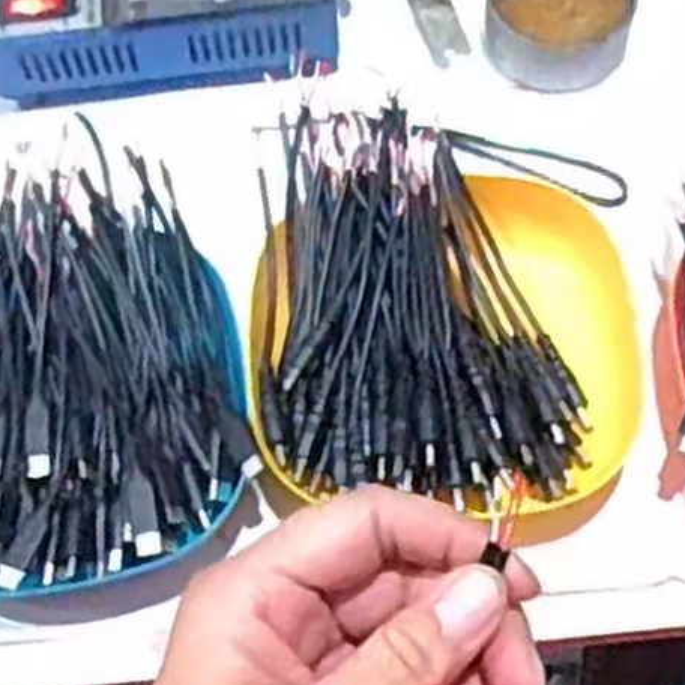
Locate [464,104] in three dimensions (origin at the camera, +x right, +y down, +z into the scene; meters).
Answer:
(0.052, -0.101, 0.511)

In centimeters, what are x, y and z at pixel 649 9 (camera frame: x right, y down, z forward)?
(13.9, -15.0, 54.2)

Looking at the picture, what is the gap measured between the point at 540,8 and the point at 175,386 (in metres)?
0.236

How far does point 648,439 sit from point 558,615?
0.244ft

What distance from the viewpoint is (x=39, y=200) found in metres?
0.448

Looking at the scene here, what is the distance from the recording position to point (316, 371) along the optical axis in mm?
417

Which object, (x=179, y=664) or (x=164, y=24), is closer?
(x=179, y=664)

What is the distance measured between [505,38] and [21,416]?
0.842 ft

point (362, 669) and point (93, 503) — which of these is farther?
point (93, 503)

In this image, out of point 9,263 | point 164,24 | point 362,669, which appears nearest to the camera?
point 362,669

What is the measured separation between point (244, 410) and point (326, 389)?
0.030 meters

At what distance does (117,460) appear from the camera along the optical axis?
1.350ft

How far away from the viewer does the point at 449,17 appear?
1.767 ft

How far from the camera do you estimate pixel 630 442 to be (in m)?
0.427

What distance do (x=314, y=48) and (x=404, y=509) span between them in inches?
11.05

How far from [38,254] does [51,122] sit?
5.0 centimetres

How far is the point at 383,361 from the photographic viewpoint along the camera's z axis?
16.19 inches

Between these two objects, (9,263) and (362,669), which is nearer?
(362,669)

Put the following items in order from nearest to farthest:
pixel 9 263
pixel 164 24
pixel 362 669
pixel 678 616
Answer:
pixel 362 669 → pixel 678 616 → pixel 9 263 → pixel 164 24

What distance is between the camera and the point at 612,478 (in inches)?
16.53

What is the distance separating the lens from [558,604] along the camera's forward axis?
1.309 feet

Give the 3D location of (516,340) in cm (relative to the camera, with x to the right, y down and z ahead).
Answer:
(6.4, -0.1, 43.7)

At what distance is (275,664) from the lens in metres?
0.273
